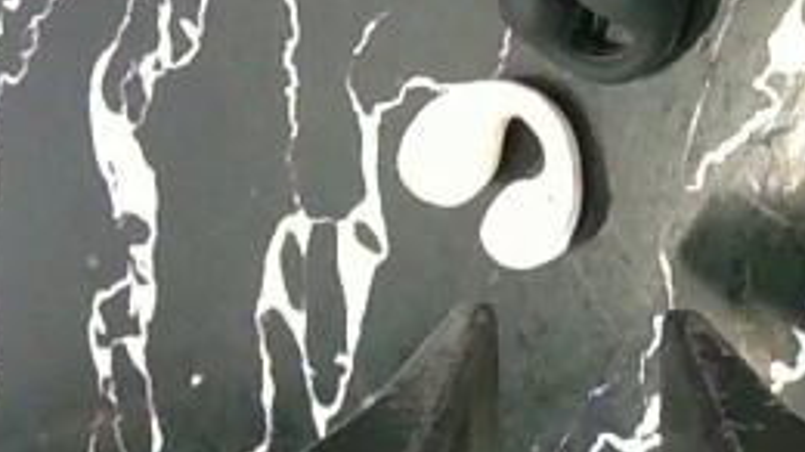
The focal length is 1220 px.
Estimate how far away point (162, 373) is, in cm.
23.7
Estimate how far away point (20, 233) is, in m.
0.257
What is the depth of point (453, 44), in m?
0.185
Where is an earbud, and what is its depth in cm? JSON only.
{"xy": [453, 147], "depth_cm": 17.7}
